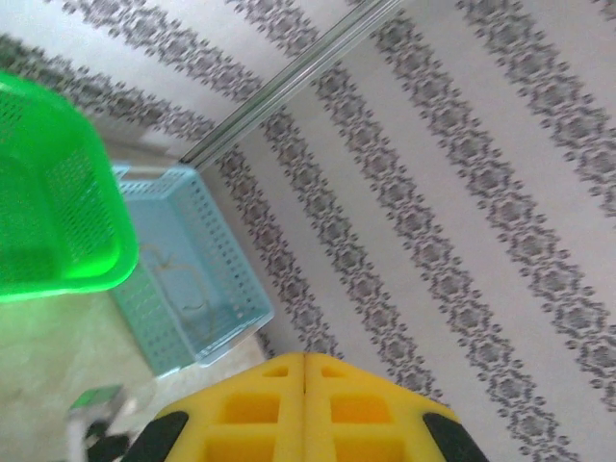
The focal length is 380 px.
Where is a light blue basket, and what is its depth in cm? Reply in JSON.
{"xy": [193, 298], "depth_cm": 61.2}
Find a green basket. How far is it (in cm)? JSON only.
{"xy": [67, 235], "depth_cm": 46.5}
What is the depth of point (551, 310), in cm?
55.6
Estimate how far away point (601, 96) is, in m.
0.526
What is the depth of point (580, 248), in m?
0.538
